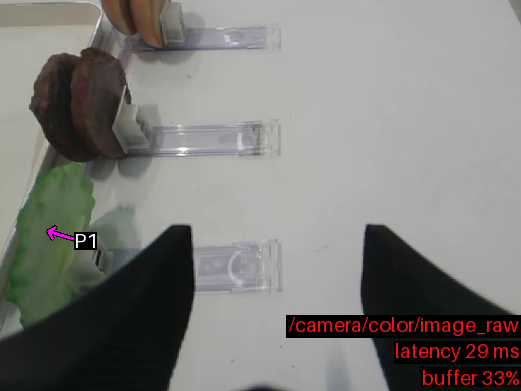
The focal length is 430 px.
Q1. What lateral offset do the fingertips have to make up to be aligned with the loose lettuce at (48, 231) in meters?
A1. Left by 0.13 m.

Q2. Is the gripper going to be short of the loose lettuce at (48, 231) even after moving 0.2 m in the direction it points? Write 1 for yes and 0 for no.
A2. 0

